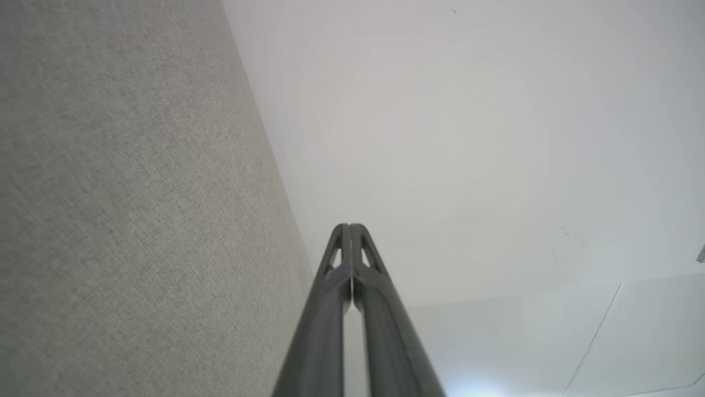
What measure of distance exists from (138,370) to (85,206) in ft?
0.334

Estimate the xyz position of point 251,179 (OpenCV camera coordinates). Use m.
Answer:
(-0.117, -0.008, 0.321)

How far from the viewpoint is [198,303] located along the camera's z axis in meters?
0.205

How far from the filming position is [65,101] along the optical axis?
136 millimetres

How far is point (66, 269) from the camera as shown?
12.7 cm

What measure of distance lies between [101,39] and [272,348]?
12.47 inches

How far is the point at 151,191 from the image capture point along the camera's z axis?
0.181 meters

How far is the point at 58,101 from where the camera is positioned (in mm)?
133

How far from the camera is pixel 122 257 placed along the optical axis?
15.5cm

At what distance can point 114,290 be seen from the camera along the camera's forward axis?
148 mm

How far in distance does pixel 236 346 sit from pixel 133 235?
14.2cm

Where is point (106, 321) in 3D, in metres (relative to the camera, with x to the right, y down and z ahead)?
(-0.134, 0.074, 0.141)

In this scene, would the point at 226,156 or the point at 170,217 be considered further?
the point at 226,156

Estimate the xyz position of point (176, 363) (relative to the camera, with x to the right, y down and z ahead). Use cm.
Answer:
(-12.0, 12.2, 18.0)

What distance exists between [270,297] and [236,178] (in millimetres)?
143

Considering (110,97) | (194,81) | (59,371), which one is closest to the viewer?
(59,371)

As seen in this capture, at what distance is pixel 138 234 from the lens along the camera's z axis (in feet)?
0.548

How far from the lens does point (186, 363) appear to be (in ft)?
0.614

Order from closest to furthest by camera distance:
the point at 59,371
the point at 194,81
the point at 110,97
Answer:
the point at 59,371 < the point at 110,97 < the point at 194,81

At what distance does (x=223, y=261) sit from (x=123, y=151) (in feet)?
0.392

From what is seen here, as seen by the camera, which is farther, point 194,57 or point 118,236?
point 194,57

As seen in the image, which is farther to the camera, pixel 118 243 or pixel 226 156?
pixel 226 156
